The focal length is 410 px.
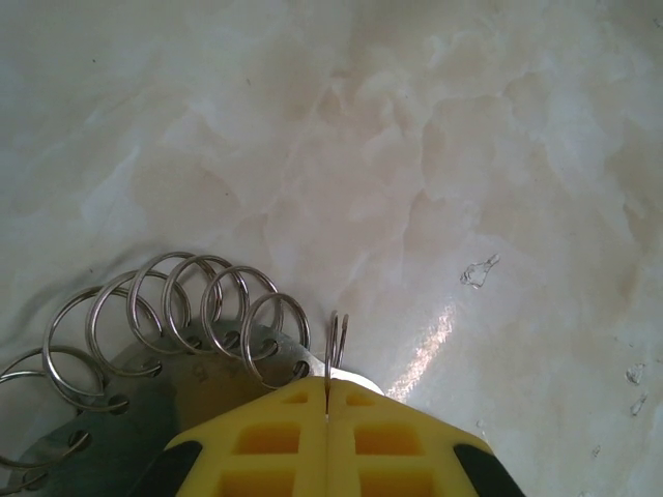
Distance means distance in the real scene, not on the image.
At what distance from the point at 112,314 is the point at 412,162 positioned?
0.301ft

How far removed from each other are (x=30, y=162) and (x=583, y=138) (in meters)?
0.17

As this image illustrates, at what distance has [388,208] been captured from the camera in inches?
4.69

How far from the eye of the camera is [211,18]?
0.363 feet

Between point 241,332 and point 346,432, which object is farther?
point 241,332

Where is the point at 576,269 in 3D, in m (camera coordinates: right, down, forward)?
(0.087, 0.006, 0.139)

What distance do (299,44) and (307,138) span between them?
0.095 ft

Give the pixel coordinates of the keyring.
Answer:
(197, 362)

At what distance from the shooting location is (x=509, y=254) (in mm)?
131

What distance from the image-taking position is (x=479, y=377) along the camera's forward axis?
120 millimetres

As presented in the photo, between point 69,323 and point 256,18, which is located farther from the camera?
point 256,18

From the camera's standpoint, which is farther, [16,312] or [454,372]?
[454,372]

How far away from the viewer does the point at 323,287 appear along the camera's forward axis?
109 millimetres

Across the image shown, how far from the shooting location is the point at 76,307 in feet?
0.30

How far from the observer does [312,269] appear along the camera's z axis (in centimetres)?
10.9

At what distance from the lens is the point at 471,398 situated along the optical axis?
0.12 metres

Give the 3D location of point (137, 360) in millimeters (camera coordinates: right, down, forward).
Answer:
(-43, 25, 92)

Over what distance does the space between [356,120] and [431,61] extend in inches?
1.45
